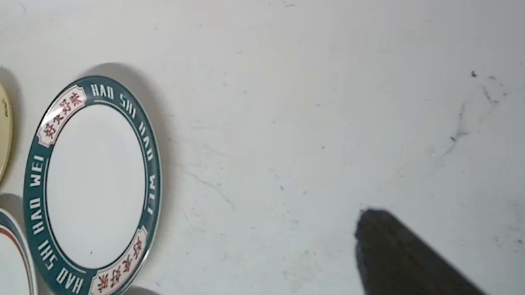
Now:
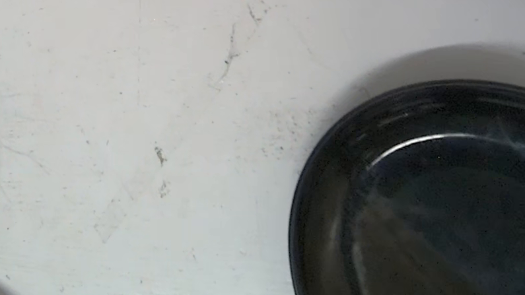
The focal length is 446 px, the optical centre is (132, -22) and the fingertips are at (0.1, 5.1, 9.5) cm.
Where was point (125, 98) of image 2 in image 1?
[328, 153]
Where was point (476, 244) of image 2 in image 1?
out of view
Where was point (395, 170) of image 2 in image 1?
out of view
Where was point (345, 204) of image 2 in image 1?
out of view
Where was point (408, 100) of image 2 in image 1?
out of view
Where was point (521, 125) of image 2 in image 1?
out of view
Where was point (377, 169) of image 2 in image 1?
out of view
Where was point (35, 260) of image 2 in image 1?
[214, 291]
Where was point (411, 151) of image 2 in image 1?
out of view
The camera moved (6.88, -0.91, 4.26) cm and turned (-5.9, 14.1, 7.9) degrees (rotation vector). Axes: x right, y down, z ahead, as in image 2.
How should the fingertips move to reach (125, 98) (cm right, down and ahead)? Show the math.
Match in image 1: (328, 153)
Lens distortion: small
Corrected for the turn = (328, 153) rotated by (5.9, -14.1, -7.9) degrees = (220, 73)
Shift in x = 220 − 125 = 95 px
Pixels from centre = 220 − 132 = 88 px
Depth = (focal length × move right − pixels from centre × move ahead) / shift = (446 × 6.88 − 88 × 4.26) / 95 = (3068.48 − 374.88) / 95 = 2693.6 / 95 = 28.4 cm
Right of the camera ≈ -0.4 cm
Down from the camera ≈ 7.1 cm
From the fingertips = (right, down, depth) − fingertips = (-0.4, 7.1, 28.4) − (0.1, 5.1, 9.5) = (-0.5, 2.0, 18.9) cm
Between the fingers? no
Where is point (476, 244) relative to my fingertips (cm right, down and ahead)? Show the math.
Match in image 1: out of view, so can't triangulate
Depth by eye ≈ 19.2 cm
Right of the camera ≈ 14.9 cm
Down from the camera ≈ 10.7 cm
From the fingertips = (right, down, depth) − fingertips = (14.9, 10.7, 19.2) − (0.1, 5.1, 9.5) = (14.8, 5.6, 9.7) cm
Between the fingers? no
